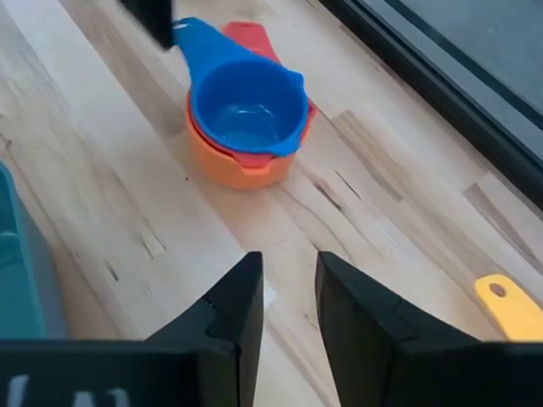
[INFO] the orange plastic cup seen at 233,162-the spot at pixel 57,69 closer to camera: The orange plastic cup seen at 233,162
[INFO] the blue plastic measuring cup seen at 250,107 distance from viewpoint: 27.9 centimeters
[INFO] the spot at pixel 278,252 z distance from camera: 26.5 centimeters
[INFO] camera-nearest of the spot at pixel 203,251 and the spot at pixel 484,164: The spot at pixel 203,251
[INFO] the spot at pixel 198,147 vs the spot at pixel 347,299 depth delta: 16.9 centimeters
[INFO] depth of the spot at pixel 502,187: 32.3 centimeters
[INFO] real distance the orange plastic cup seen at 233,162 to the blue plastic measuring cup seen at 250,107: 6.6 centimeters
